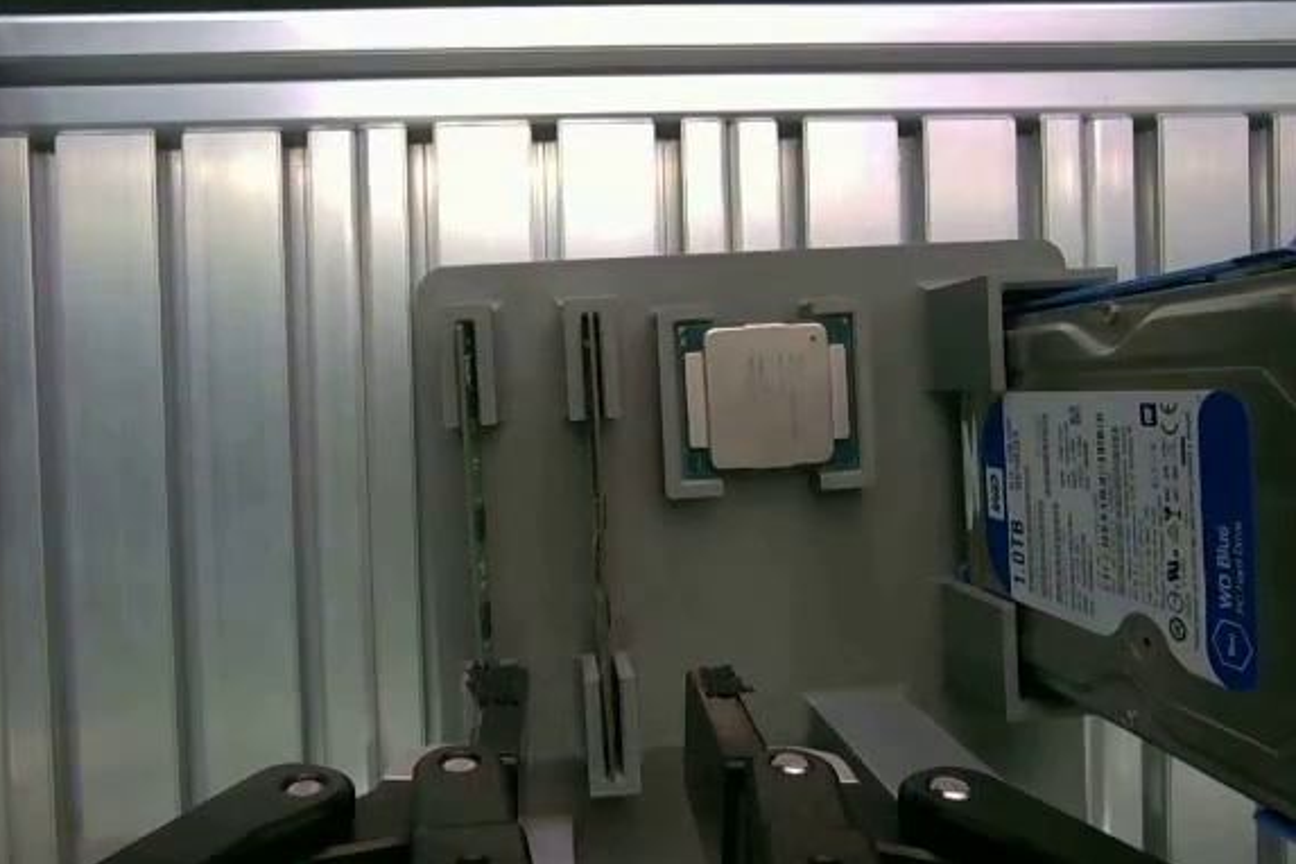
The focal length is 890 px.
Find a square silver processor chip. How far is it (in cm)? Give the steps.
Location: (770, 396)
Endpoints: (765, 324), (772, 466)
Size in pixels = sqrt((772 - 765)**2 + (466 - 324)**2) = 142 px
Physical size ~ 4.3 cm
Depth = focal length * physical size / size in pixels = 890 * 4.3 / 142 = 27.0 cm
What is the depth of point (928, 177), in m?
0.290
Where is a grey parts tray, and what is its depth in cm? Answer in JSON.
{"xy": [785, 577], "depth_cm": 28.2}
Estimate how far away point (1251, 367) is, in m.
0.164
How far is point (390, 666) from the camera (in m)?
0.286
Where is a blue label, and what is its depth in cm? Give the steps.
Location: (1222, 426)
Endpoints: (1221, 392), (1235, 688)
Size in pixels = sqrt((1235 - 1221)**2 + (688 - 392)**2) = 296 px
Physical size ~ 5.8 cm
Depth = focal length * physical size / size in pixels = 890 * 5.8 / 296 = 17.4 cm
